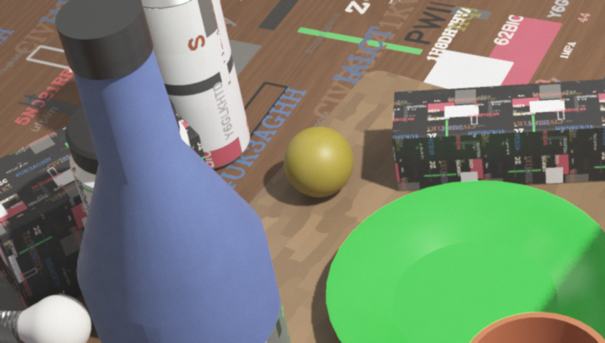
distance camera pixel (392, 270)
A. 736 mm
B. 467 mm
C. 1160 mm
D. 1828 mm
Answer: A
distance camera the bulb near (50, 321)
A. 1362 mm
B. 710 mm
C. 2614 mm
D. 5017 mm
Answer: B
distance camera the ball near (318, 161)
A. 450 mm
B. 771 mm
Answer: B
distance camera pixel (236, 58)
A. 922 mm
B. 482 mm
C. 1764 mm
Answer: A
distance camera pixel (478, 312)
A. 707 mm
B. 1369 mm
Answer: A
distance camera pixel (403, 187)
A. 791 mm
B. 361 mm
Answer: A
